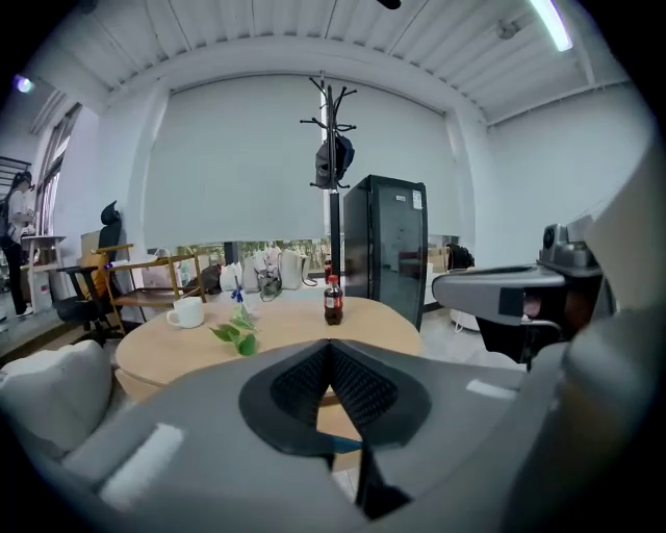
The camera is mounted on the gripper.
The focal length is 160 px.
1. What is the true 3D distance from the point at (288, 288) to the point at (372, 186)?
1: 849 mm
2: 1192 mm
1
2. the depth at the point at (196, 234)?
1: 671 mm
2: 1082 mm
2
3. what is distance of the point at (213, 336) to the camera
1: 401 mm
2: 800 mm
1
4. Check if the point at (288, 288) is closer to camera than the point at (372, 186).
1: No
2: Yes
1
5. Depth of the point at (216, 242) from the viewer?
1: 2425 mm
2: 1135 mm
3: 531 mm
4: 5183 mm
2
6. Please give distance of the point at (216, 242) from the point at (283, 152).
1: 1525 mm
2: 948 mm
2
